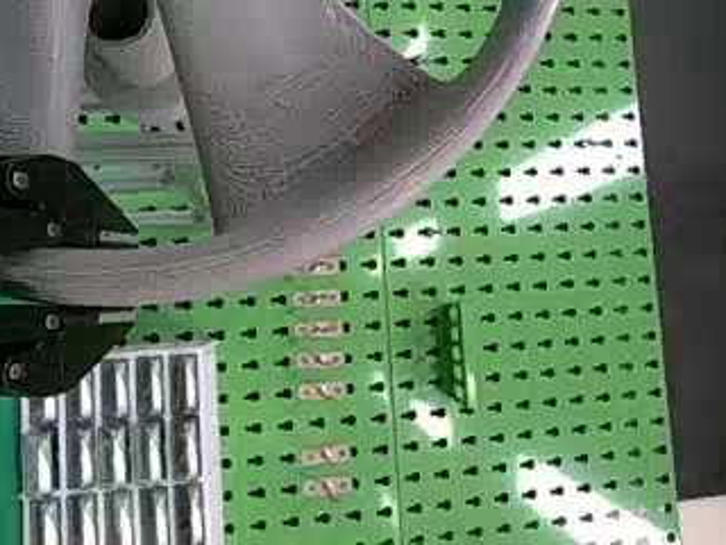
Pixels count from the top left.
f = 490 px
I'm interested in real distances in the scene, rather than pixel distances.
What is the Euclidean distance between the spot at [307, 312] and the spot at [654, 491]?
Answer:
Around 63.7 centimetres.
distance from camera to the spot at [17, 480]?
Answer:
Around 53.4 centimetres.
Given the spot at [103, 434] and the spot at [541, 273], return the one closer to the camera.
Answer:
The spot at [103, 434].
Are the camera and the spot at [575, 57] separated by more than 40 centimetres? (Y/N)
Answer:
Y.
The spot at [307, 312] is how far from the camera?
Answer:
Around 73.2 centimetres.
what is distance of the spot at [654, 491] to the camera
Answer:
Around 81.7 centimetres.
